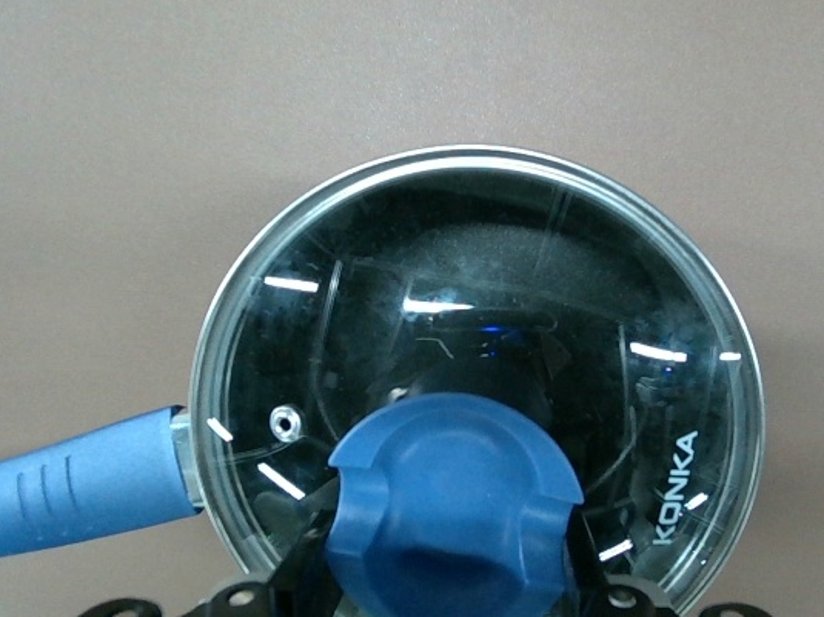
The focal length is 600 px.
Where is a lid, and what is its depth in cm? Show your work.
Pixel: (442, 270)
Edge pixels: (199, 341), (761, 395)
Apparent size = √((761 - 199)² + (395 - 341)²) = 565 px
Physical size ≈ 17.1 cm
Distance from the camera = focal length × physical size / apparent size = 600 × 17.1 / 565 = 18.2 cm
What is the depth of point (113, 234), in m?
0.26
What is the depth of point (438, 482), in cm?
13.9
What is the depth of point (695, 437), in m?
0.18
